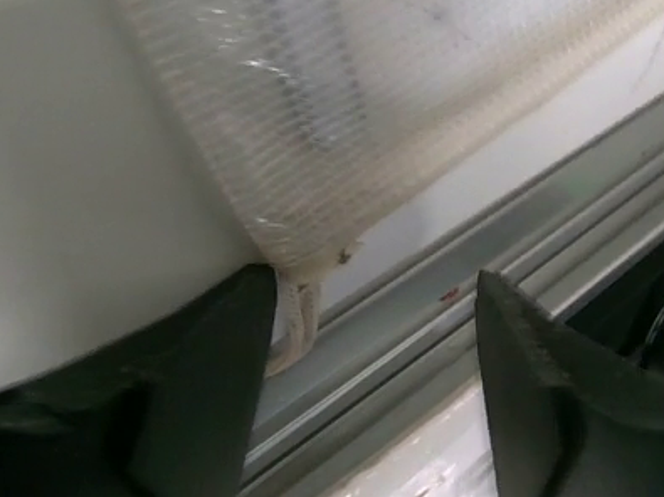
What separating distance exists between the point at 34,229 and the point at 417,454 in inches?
5.86

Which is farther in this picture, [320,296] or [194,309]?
[320,296]

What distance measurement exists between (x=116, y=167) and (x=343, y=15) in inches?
2.06

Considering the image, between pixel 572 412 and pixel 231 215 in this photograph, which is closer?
pixel 572 412

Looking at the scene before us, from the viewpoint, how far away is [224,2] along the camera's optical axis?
4.54 inches

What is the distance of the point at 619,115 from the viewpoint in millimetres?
208

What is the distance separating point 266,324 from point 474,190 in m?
0.072

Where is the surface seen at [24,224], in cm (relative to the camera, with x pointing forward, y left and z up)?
(11.6, 5.2, 0.4)

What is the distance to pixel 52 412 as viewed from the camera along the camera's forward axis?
0.231 feet

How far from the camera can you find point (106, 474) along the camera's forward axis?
70 mm

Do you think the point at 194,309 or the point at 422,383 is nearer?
the point at 194,309

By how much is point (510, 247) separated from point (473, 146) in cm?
7.2

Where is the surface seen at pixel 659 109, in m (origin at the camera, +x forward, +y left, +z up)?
(0.255, -0.134, 0.056)

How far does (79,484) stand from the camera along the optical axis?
65 mm

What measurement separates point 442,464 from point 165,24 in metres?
0.180

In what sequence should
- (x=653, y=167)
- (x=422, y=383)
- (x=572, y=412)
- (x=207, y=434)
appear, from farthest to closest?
(x=653, y=167), (x=422, y=383), (x=207, y=434), (x=572, y=412)

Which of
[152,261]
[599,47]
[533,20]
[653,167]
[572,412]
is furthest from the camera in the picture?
[653,167]

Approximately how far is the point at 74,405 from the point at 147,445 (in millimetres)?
11

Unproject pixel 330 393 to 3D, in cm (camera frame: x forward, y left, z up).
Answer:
(20.8, 0.0, -4.5)

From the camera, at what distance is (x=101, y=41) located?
108 millimetres

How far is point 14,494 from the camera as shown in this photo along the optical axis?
5.7cm

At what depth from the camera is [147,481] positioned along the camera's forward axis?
0.082m

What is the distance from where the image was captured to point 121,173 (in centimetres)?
12.1
